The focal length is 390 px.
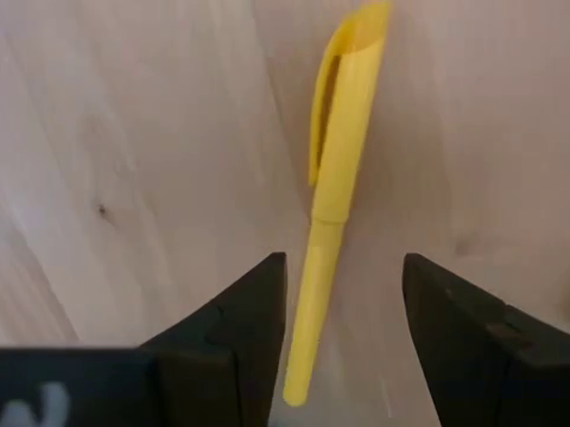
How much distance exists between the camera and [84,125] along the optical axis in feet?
0.409

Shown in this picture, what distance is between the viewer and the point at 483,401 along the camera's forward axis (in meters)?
0.064

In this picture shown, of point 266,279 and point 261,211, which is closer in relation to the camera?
point 266,279

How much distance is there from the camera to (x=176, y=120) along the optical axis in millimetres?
122

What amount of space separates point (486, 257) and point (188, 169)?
0.106 m

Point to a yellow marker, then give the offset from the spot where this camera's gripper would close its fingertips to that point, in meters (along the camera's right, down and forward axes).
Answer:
(341, 131), offset (-0.002, -0.042, 0.004)

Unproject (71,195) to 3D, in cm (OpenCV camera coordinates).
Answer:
(-7.0, -0.6, 13.2)

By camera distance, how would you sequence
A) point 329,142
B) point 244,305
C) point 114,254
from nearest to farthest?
1. point 244,305
2. point 329,142
3. point 114,254

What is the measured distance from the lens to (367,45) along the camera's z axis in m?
0.105

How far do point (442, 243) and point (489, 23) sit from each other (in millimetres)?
70

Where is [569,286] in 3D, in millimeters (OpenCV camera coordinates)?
(103, 26, 132)

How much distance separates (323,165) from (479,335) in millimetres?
67

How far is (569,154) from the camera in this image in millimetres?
118

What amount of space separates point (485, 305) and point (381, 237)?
6.0cm

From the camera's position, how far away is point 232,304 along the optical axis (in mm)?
74

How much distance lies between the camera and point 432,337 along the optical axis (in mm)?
84

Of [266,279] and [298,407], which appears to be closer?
[266,279]

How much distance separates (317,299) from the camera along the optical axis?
13.1cm
